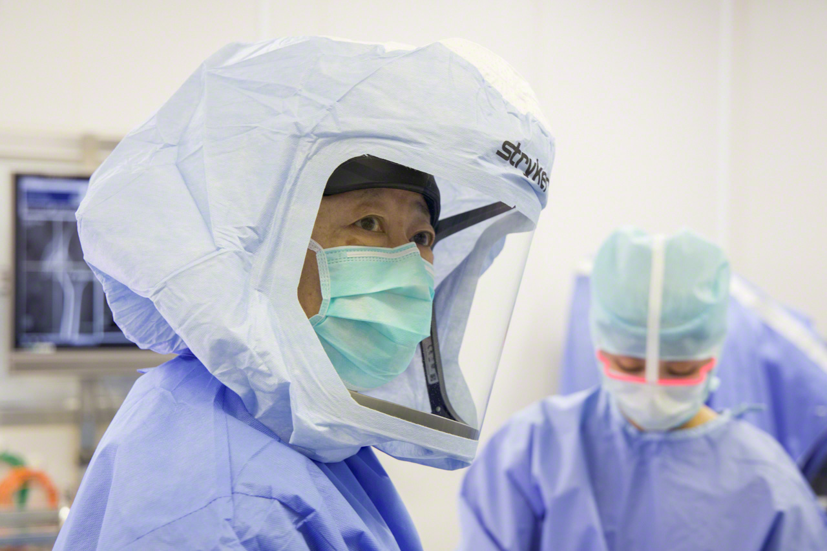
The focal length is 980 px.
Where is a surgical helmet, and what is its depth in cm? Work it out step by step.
Location: (259, 212)
Edge pixels: (80, 238), (537, 215)
Size in the image = √((537 − 80)² + (238 − 215)²) = 458 px
Actual size ≈ 40.5 cm
Distance from the camera = focal length × actual size ÷ size in the image = 980 × 40.5 ÷ 458 = 86.7 cm
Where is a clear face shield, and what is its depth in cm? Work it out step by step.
Location: (457, 312)
Edge pixels: (428, 427), (484, 196)
Size in the image = √((484 − 428)² + (427 − 196)²) = 238 px
Actual size ≈ 25.2 cm
Distance from the camera = focal length × actual size ÷ size in the image = 980 × 25.2 ÷ 238 = 103.8 cm
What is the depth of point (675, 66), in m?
2.088
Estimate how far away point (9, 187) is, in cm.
161.7
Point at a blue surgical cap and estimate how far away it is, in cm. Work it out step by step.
Location: (678, 297)
Edge pixels: (592, 285), (726, 303)
Size in the image = √((726 − 592)² + (303 − 285)²) = 135 px
Actual size ≈ 20.3 cm
Distance from the camera = focal length × actual size ÷ size in the image = 980 × 20.3 ÷ 135 = 147.4 cm
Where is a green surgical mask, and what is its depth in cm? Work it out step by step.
Location: (372, 309)
Edge pixels: (366, 389), (377, 248)
Size in the image = √((377 − 366)² + (389 − 248)²) = 141 px
Actual size ≈ 13.1 cm
Distance from the camera = focal length × actual size ÷ size in the image = 980 × 13.1 ÷ 141 = 91.0 cm
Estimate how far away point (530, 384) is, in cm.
194.9
